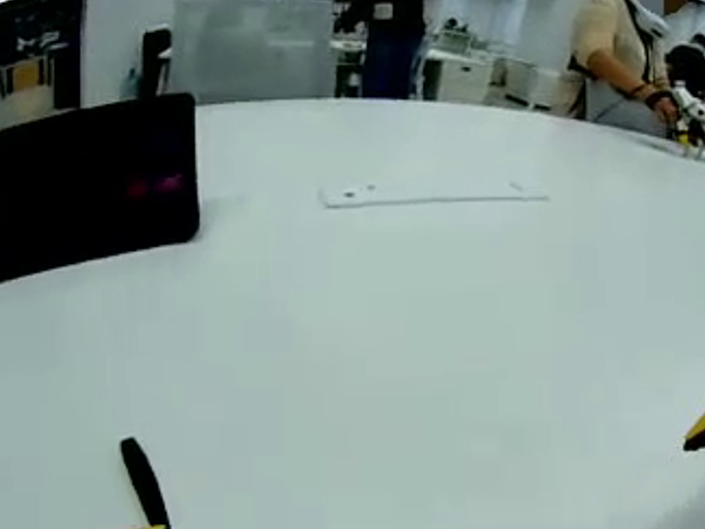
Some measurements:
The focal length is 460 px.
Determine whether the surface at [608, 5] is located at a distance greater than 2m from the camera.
No
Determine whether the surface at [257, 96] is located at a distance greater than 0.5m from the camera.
Yes
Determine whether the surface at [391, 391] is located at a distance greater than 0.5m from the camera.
No
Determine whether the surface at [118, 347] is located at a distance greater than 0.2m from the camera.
Yes
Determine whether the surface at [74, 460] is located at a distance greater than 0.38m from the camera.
No
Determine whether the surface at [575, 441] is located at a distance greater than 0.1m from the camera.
Yes
